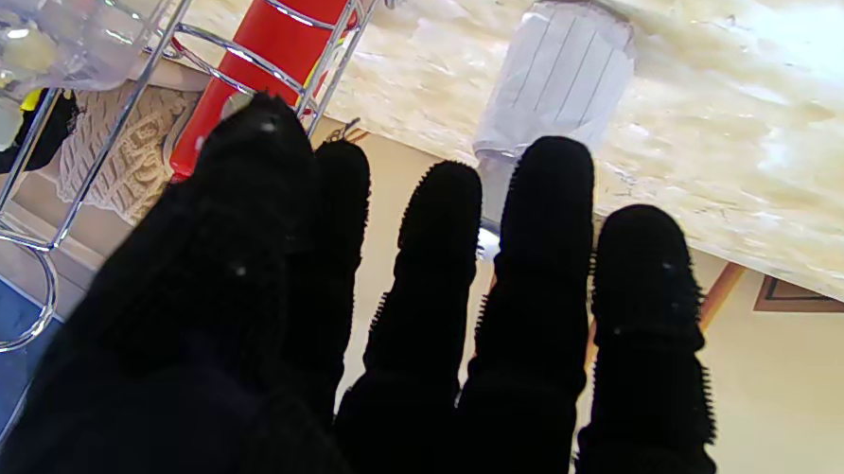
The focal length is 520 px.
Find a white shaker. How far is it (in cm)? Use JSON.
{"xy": [560, 84], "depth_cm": 17.2}
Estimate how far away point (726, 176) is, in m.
0.252
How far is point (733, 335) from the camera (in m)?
0.384
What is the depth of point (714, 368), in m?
0.382
